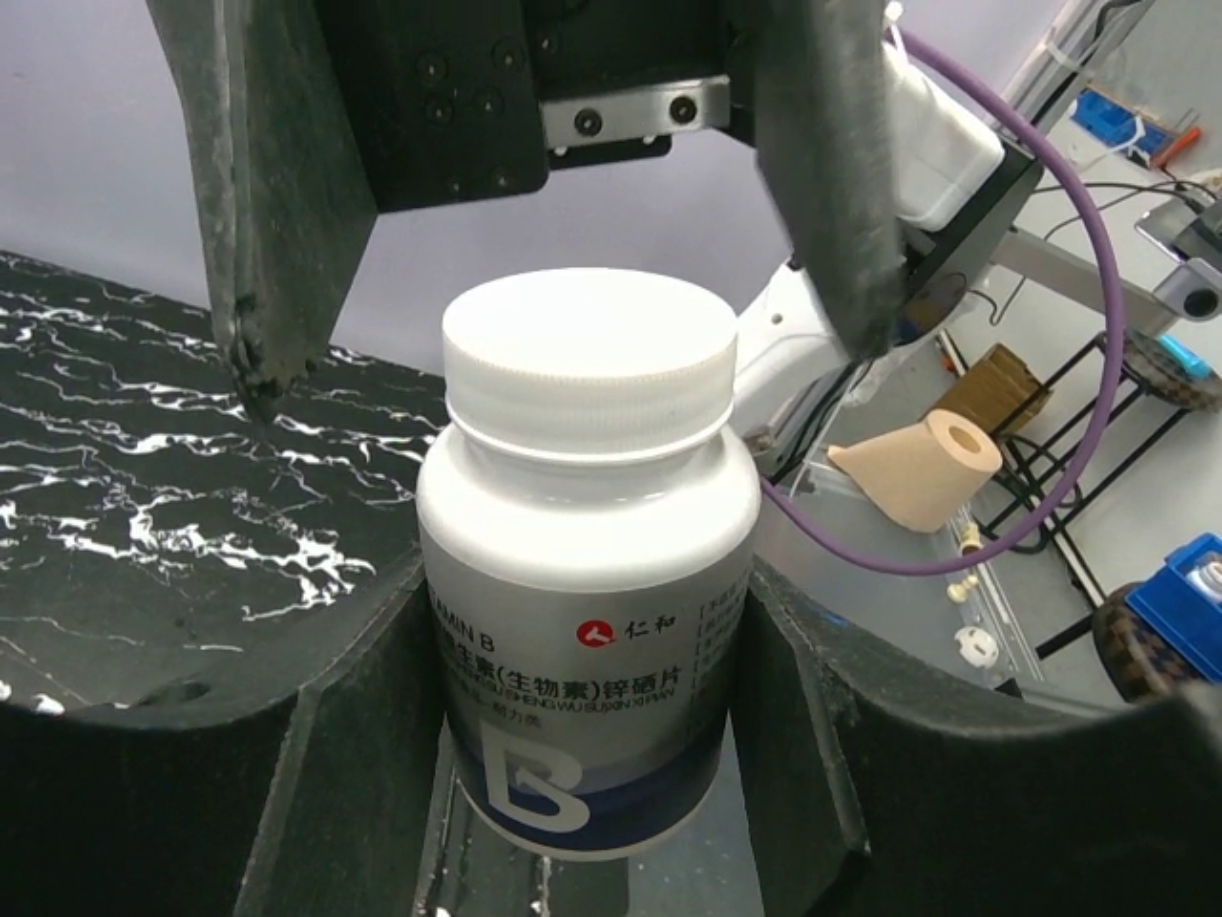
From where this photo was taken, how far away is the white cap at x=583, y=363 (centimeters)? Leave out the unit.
8.5
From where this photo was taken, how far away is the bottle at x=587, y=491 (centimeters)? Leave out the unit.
9.2
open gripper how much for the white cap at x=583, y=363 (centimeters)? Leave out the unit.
3.5
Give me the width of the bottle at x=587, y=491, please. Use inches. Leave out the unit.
1.8
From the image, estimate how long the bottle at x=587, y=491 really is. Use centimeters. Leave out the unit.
9.1
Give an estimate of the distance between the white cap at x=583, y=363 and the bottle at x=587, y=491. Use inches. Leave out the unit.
0.6
